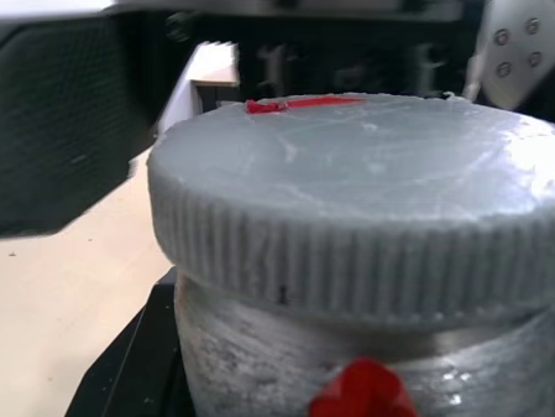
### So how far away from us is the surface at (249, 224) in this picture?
5.4 cm

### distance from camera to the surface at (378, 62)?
10.3 cm

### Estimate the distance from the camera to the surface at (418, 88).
10.4 cm

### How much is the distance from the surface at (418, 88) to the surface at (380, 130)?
4.7 cm

